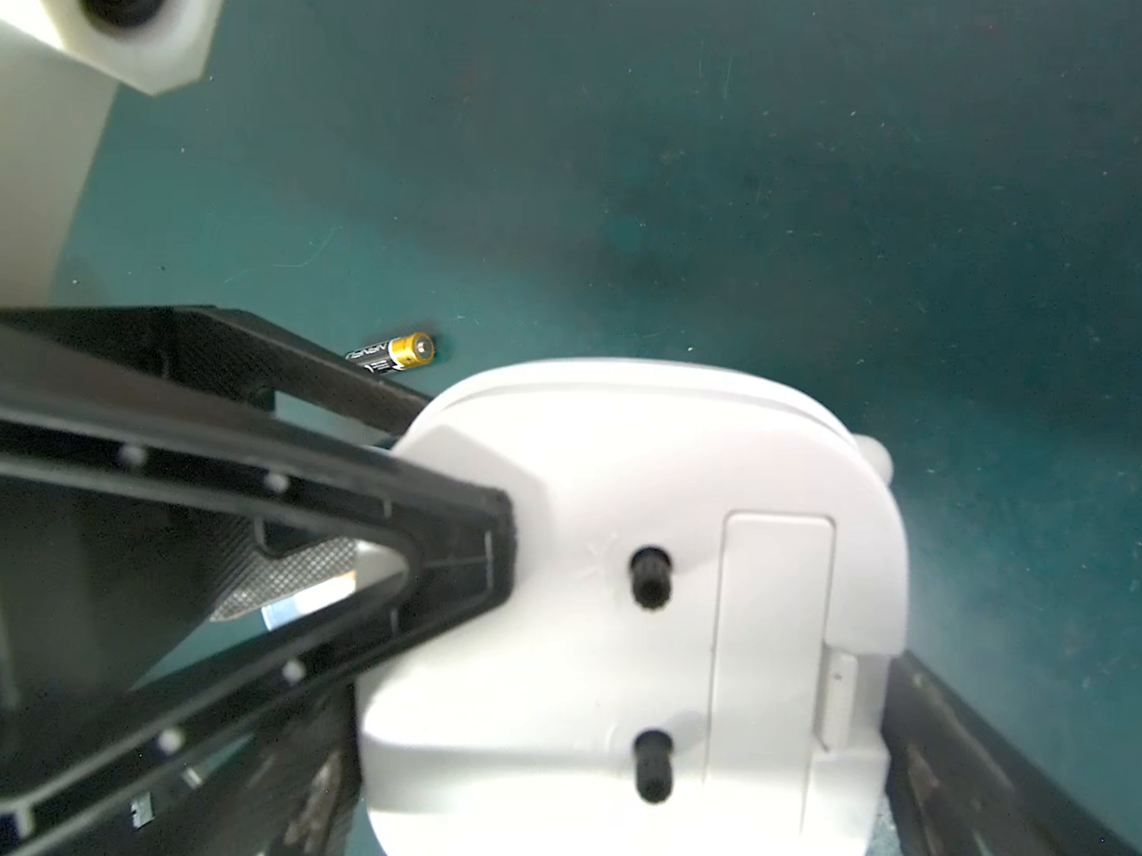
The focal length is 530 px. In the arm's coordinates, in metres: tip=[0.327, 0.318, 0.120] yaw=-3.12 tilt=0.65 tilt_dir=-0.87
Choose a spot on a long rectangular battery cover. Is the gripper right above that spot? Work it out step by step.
Long rectangular battery cover: at (775, 640)
Where the gripper would land: (612, 685)
Error right in the picture ≈ 0.029 m
Error up in the picture ≈ 0.014 m
Picture right, in the arm's axes = (cos(yaw), sin(yaw)) = (cos(-3.12), sin(-3.12)) = (-1.000, -0.022)
Picture up, in the arm's axes = (-sin(yaw), cos(yaw)) = (0.022, -1.000)
Move = error right × picture right + error up × picture up = 0.029 × (-1.000, -0.022) + 0.014 × (0.022, -1.000) = (-0.029, -0.015) m
Goal = tip + move = (0.327, 0.318) + (-0.029, -0.015) = (0.298, 0.303) m
Length of the move = √((-0.029)² + (-0.015)²) = 0.033 m
Lined up (within 0.02 m)? 0.033 ≥ 0.02, so no
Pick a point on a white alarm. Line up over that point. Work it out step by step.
White alarm: at (577, 445)
Where the gripper would land: (612, 685)
Error right in the picture ≈ 0.003 m
Error up in the picture ≈ 0.042 m
Picture right, in the arm's axes = (cos(yaw), sin(yaw)) = (cos(-3.12), sin(-3.12)) = (-1.000, -0.022)
Picture up, in the arm's axes = (-sin(yaw), cos(yaw)) = (0.022, -1.000)
Move = error right × picture right + error up × picture up = 0.003 × (-1.000, -0.022) + 0.042 × (0.022, -1.000) = (-0.002, -0.042) m
Goal = tip + move = (0.327, 0.318) + (-0.002, -0.042) = (0.325, 0.276) m
Length of the move = √((-0.002)² + (-0.042)²) = 0.042 m
Lined up before moving (within 0.02 m)? 0.042 ≥ 0.02, so no
